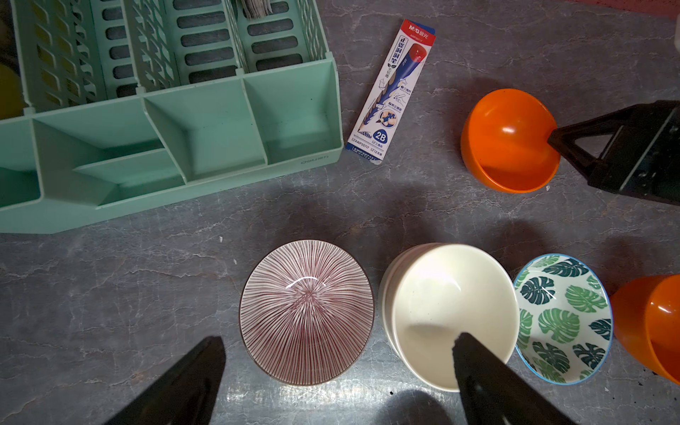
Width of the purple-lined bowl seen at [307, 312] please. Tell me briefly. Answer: 114 millimetres or so.
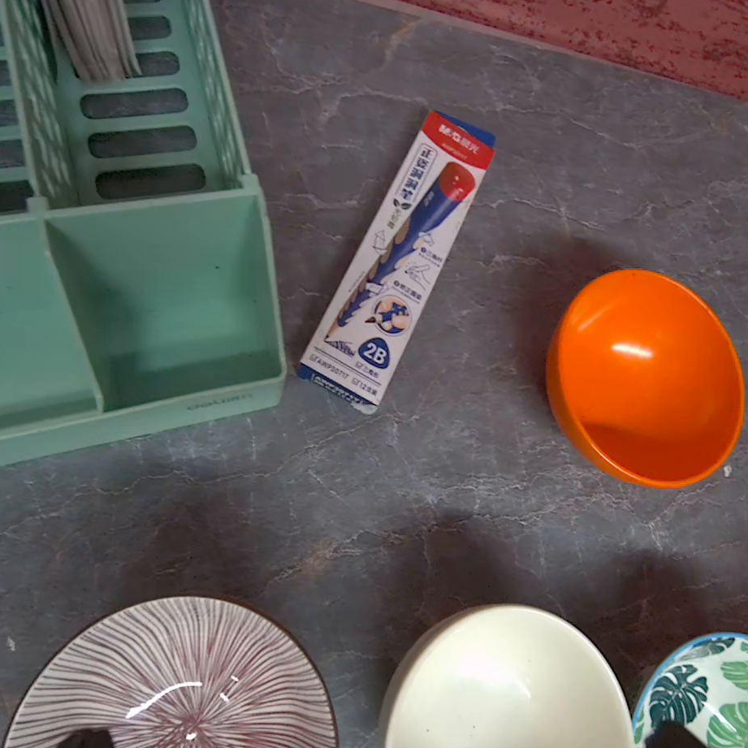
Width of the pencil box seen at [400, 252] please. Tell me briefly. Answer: 47 millimetres or so.
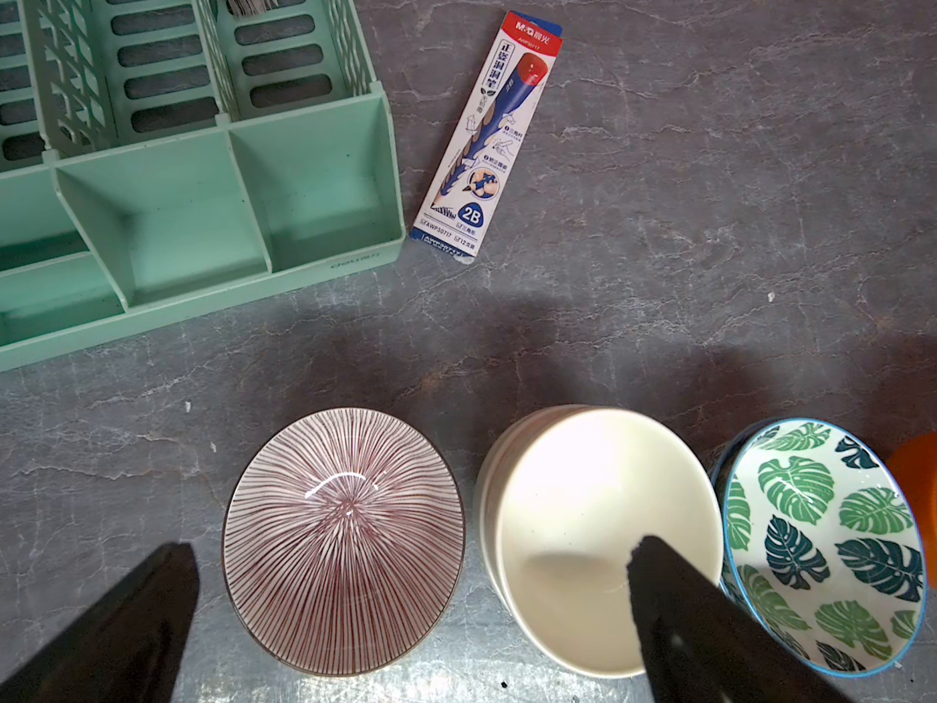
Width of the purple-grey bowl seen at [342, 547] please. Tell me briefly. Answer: 114 millimetres or so.
